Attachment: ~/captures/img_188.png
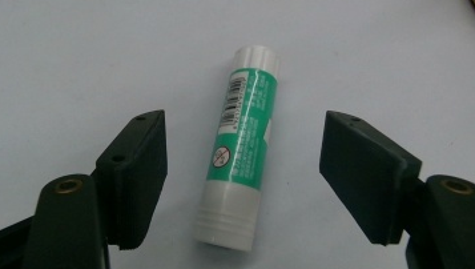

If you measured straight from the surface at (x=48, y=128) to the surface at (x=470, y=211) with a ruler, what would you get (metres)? roughly 0.174 m
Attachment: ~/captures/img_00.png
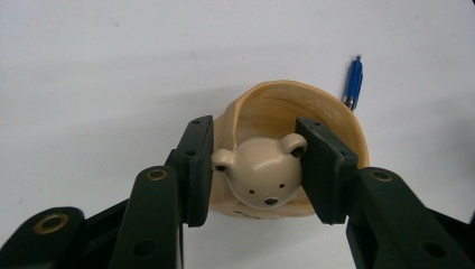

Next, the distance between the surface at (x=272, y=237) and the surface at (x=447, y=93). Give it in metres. Roughly 0.273 m in a straight line.
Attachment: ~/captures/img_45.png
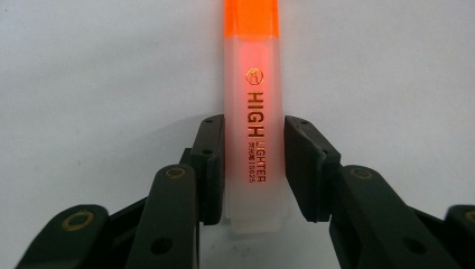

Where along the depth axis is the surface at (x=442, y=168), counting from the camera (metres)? It's about 0.120 m away.
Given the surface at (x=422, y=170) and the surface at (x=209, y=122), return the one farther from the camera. That's the surface at (x=422, y=170).
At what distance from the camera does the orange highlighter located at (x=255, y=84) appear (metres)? Around 0.092 m.
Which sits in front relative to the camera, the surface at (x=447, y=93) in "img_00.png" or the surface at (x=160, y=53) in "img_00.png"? The surface at (x=160, y=53) in "img_00.png" is closer to the camera.
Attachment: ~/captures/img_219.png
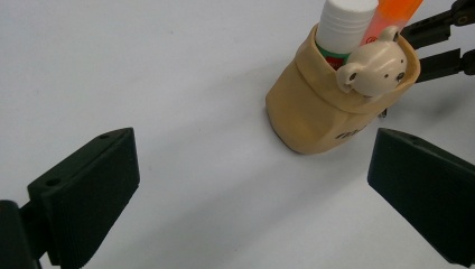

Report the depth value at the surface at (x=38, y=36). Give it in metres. 0.202 m from the camera.
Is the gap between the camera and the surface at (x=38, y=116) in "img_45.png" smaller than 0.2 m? Yep
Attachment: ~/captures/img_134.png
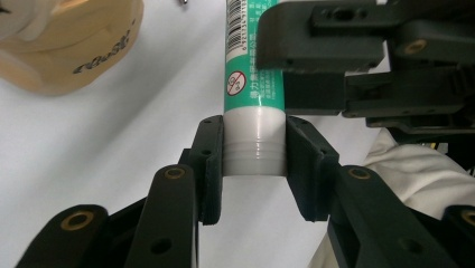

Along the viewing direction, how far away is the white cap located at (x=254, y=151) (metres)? 0.088 m, roughly.
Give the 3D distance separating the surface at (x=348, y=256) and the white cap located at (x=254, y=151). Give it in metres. Looks like 0.042 m.
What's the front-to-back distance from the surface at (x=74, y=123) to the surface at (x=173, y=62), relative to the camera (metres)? Estimated 0.026 m.
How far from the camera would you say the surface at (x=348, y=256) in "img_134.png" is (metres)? I'd say 0.062 m.
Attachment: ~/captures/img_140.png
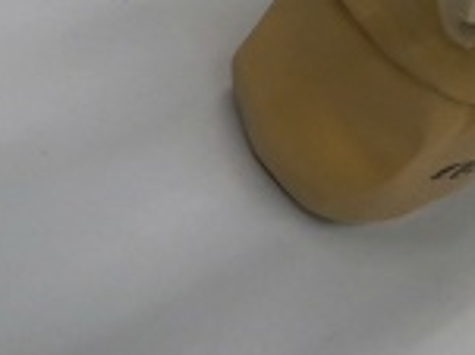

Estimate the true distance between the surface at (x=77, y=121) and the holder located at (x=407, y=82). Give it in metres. About 0.090 m.
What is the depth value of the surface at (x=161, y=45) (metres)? I'd estimate 0.212 m.
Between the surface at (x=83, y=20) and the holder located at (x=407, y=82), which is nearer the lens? the holder located at (x=407, y=82)
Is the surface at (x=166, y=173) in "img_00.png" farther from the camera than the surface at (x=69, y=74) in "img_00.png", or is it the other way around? Looks like the surface at (x=69, y=74) in "img_00.png".
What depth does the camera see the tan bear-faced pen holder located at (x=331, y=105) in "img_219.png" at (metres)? Its depth is about 0.148 m.
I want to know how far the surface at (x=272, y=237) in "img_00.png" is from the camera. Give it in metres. Somewhere near 0.181 m.
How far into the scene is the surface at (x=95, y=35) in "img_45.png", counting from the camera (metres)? That's 0.110 m.
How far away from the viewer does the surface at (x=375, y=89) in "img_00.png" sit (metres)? Depth: 0.250 m.
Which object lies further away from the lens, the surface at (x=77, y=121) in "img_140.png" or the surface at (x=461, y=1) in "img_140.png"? The surface at (x=77, y=121) in "img_140.png", it's more distant.
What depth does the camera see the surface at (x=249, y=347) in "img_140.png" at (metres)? Estimated at 0.176 m.
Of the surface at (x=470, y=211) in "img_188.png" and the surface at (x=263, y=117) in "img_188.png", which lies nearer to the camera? The closer one is the surface at (x=470, y=211) in "img_188.png".
